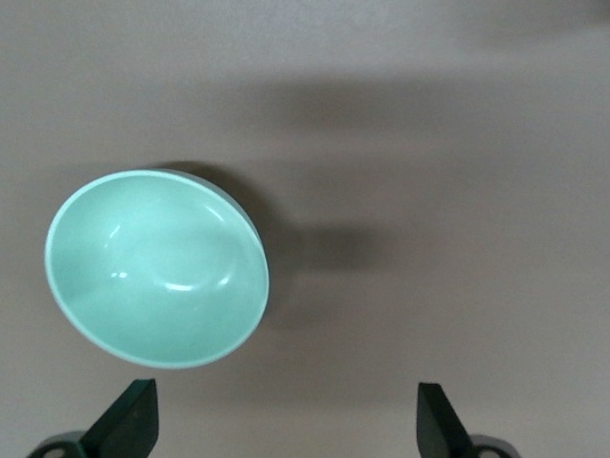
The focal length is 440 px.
| depth reading for point 479,85 | 27 cm |
| viewer distance to point 94,29 | 27 cm |
| nearest pick (point 9,406, point 529,158) | Point 529,158 |
| sensor-to-point 11,65 distance | 28 cm |
| point 529,158 to point 560,361 straight line | 18 cm |
| point 519,427 depth (from camera) | 38 cm |
| point 479,85 → point 519,427 length | 29 cm |
